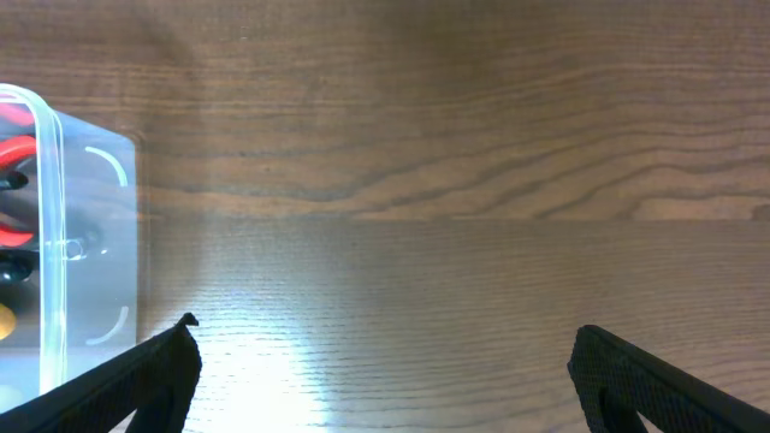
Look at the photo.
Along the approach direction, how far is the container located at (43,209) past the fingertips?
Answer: 4.1 inches
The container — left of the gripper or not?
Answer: Yes
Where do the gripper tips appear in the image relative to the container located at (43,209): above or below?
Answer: Below
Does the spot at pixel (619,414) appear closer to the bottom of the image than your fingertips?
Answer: Yes
